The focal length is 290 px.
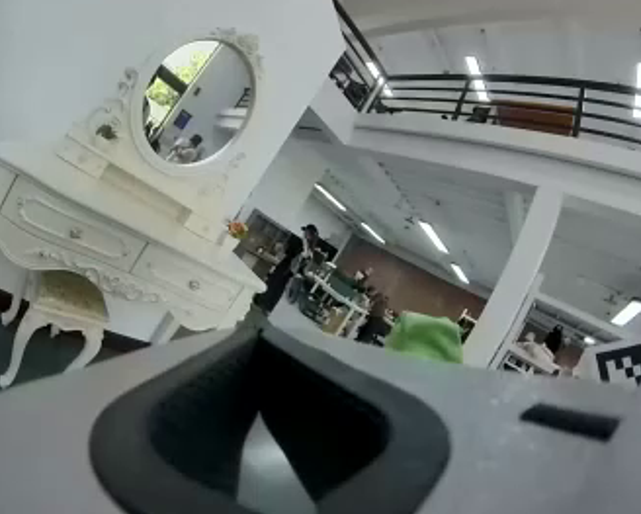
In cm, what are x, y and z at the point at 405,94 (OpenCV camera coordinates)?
(134.3, -231.0, 392.4)

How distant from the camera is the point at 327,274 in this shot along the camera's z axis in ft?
19.57

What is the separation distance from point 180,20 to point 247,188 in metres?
0.82

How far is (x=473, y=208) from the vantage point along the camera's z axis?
4235 mm

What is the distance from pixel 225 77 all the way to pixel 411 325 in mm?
1227

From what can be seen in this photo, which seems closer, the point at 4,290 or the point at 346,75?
the point at 4,290

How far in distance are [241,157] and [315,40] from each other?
0.77 metres

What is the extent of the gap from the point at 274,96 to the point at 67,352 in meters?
1.65

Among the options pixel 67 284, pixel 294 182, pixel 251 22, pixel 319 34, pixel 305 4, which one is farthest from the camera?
pixel 294 182

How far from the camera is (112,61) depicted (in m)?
0.75

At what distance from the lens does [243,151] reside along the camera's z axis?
1.25 meters

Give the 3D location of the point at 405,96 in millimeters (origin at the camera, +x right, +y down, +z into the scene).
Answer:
(1307, -2225, 3834)

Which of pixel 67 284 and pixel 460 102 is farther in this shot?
pixel 460 102

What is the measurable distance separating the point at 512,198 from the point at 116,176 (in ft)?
11.95

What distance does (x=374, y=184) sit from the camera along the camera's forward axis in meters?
4.98

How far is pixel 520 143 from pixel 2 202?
3608 millimetres

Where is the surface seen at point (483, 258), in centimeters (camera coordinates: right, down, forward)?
(326.0, 13.8, 582.3)

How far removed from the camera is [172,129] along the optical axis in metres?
1.01

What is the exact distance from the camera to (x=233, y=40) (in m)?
0.96

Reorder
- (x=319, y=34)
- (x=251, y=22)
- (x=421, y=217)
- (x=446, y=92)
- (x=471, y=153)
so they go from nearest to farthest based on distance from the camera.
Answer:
(x=251, y=22)
(x=319, y=34)
(x=471, y=153)
(x=446, y=92)
(x=421, y=217)

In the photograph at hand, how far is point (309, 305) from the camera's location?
560.7 centimetres

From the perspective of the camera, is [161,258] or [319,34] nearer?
[161,258]

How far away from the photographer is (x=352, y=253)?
6.24 m
